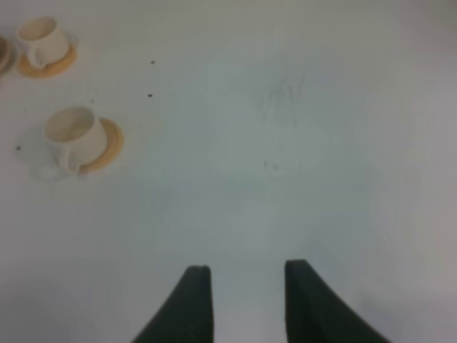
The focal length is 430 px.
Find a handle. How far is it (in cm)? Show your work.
Position in the image: (66, 163)
Edges: (61, 151), (74, 173)
Size in pixels = sqrt((74 - 61)^2 + (173 - 151)^2) = 26 px
Actual size: about 2.4 cm
Depth = focal length * actual size / size in pixels = 430 * 2.4 / 26 = 39.7 cm
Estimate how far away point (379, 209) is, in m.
0.36
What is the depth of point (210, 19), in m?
0.56
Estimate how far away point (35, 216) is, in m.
0.39
